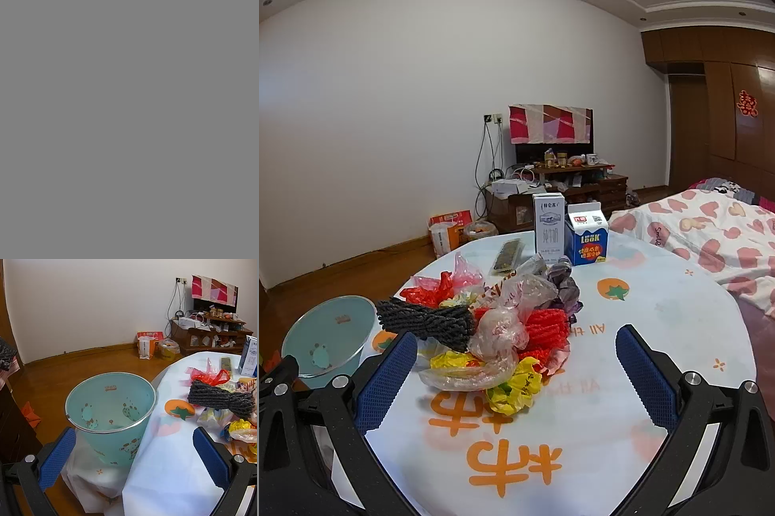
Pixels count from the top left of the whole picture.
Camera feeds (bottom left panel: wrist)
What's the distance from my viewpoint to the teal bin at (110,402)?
about 47.9 centimeters
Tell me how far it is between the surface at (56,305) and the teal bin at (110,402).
about 180.2 centimeters
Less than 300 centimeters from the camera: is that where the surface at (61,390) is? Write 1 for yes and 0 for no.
1
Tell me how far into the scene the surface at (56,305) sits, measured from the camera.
about 154.9 centimeters
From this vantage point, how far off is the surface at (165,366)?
about 162.3 centimeters
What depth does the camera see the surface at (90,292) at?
about 153.9 centimeters
